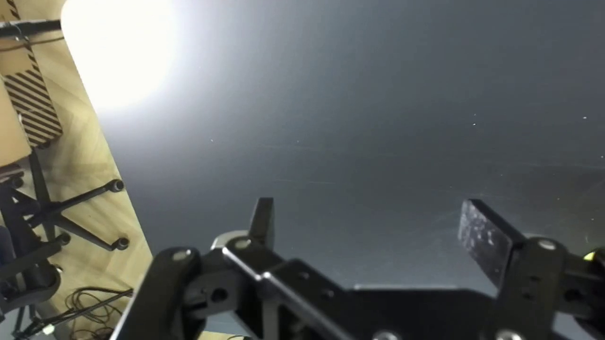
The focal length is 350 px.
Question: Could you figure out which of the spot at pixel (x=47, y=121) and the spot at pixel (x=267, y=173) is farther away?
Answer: The spot at pixel (x=47, y=121), it's more distant.

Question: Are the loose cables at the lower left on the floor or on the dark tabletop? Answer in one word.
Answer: Floor

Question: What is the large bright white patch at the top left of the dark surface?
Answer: It is a glare of light reflecting off the surface.

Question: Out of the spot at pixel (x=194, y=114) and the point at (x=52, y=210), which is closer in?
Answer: The closer one is the spot at pixel (x=194, y=114).

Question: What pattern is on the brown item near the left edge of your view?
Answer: It has black diagonal stripes.

